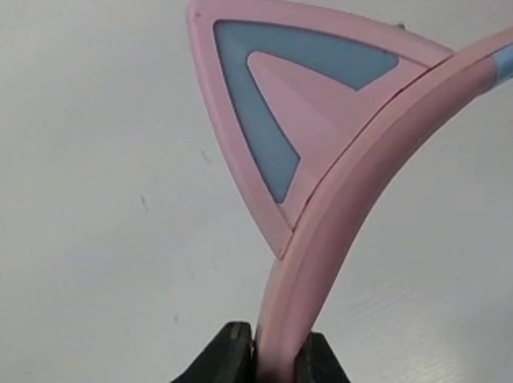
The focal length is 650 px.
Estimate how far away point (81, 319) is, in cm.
52.9
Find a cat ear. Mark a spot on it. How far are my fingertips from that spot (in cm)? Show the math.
Where the fingertips would meet: at (273, 339), depth ≈ 14.9 cm
Cat ear: at (294, 77), depth ≈ 13.4 cm
Ahead = object depth - fingertip depth = 13.4 - 14.9 = -1.5 cm
Right of the fingertips ≈ 0.5 cm
Down from the fingertips ≈ -5.6 cm
Total distance = sqrt(ahead^2 + right^2 + down^2) = sqrt((-1.5)^2 + 0.5^2 + (-5.6)^2) = 5.8 cm
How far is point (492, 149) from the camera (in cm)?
45.7
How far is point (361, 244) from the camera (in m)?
0.47
